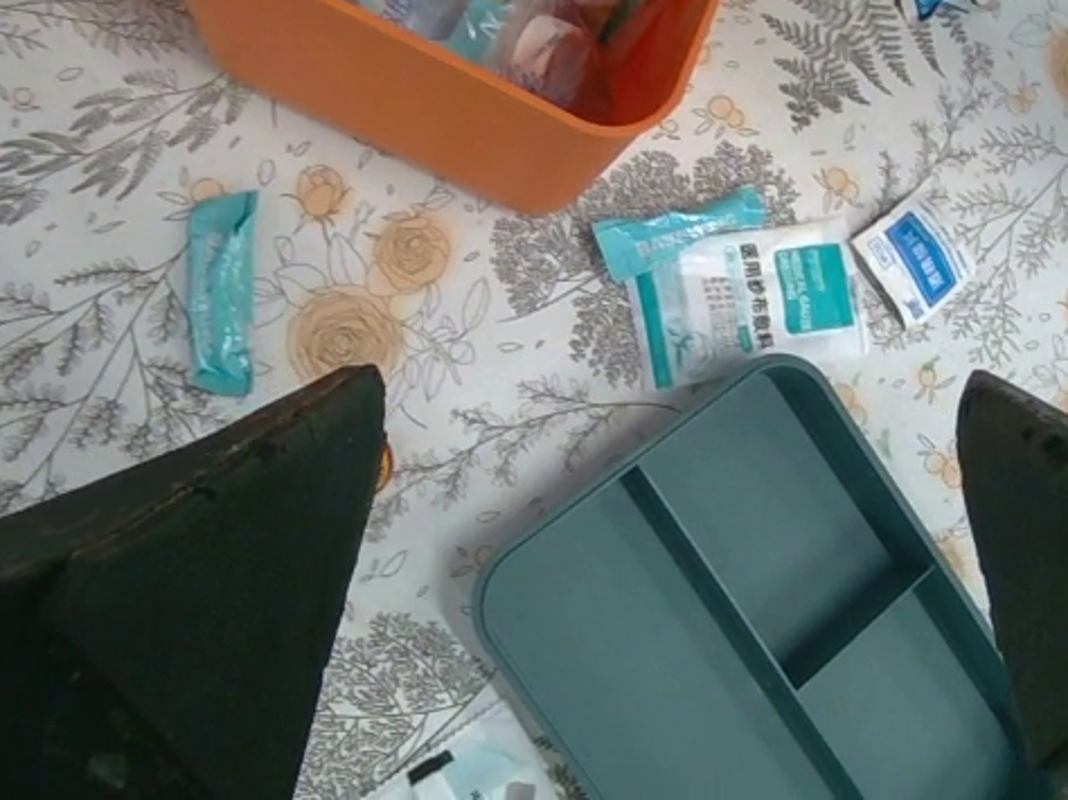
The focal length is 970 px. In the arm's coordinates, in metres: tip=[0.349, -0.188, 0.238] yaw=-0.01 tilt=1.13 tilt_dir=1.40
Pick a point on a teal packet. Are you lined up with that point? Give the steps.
Teal packet: pixel (224, 215)
Where the gripper would land if it went straight down: (484, 452)
Offset right in the picture ≈ -0.096 m
Offset up in the picture ≈ 0.079 m
Picture right, in the arm's axes = (cos(yaw), sin(yaw)) = (cos(-0.01), sin(-0.01)) = (1.000, -0.010)
Picture up, in the arm's axes = (-sin(yaw), cos(yaw)) = (0.010, 1.000)
Move = offset right * picture right + offset up * picture up = -0.096 * (1.000, -0.010) + 0.079 * (0.010, 1.000) = (-0.095, 0.080) m
New position = tip + move = (0.349, -0.188) + (-0.095, 0.080) = (0.254, -0.108) m
Length of the move = sqrt((-0.095)^2 + 0.080^2) = 0.124 m
Lined up (within 0.02 m)? 0.124 >= 0.02, so no
